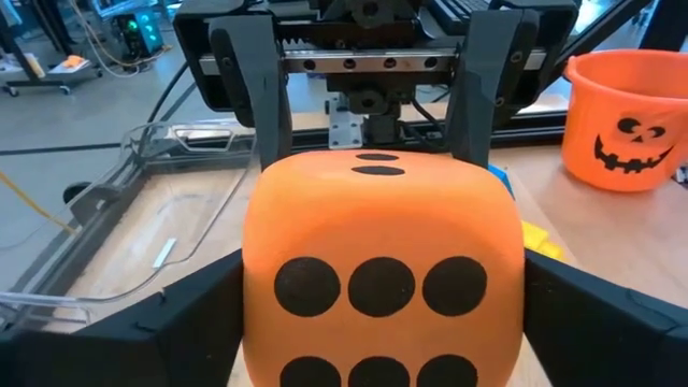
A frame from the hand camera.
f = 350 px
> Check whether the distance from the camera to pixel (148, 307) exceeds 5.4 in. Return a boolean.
false
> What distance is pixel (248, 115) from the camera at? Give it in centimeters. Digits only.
18
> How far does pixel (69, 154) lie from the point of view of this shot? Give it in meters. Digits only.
2.40
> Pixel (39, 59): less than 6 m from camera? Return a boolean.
true
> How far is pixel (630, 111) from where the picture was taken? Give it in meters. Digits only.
0.35
